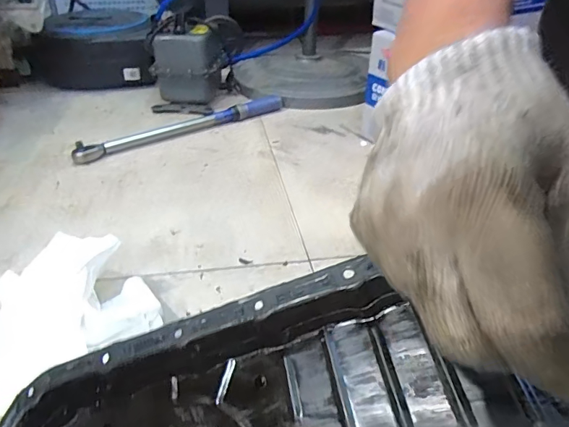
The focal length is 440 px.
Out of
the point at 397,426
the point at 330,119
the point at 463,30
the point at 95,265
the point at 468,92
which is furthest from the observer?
the point at 330,119

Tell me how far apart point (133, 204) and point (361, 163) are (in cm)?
43.6

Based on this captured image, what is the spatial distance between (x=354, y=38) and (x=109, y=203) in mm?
1262

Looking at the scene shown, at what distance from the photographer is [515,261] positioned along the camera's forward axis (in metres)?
0.142

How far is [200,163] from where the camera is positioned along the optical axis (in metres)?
0.866

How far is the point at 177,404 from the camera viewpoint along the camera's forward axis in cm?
29.9

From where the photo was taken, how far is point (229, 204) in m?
0.761

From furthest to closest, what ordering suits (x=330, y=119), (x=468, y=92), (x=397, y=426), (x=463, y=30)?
(x=330, y=119) → (x=397, y=426) → (x=463, y=30) → (x=468, y=92)

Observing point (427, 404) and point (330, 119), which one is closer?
point (427, 404)

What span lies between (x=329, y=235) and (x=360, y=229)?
0.488m

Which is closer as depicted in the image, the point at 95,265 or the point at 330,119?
the point at 95,265

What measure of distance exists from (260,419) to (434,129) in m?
0.203

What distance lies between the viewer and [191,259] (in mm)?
633

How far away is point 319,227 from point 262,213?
0.341 ft

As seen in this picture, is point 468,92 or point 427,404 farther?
point 427,404

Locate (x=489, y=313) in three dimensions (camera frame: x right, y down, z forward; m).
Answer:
(0.065, 0.032, 0.148)

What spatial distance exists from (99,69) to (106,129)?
23.9 cm

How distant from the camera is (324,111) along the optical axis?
1090 millimetres

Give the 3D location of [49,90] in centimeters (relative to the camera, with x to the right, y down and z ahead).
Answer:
(-64.8, -33.8, 116.0)

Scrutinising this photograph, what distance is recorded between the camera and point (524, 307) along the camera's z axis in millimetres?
142

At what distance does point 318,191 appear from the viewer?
2.605ft

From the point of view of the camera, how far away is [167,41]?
3.221 feet

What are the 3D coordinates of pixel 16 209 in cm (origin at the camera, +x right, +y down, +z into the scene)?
(-46.2, -0.7, 72.6)
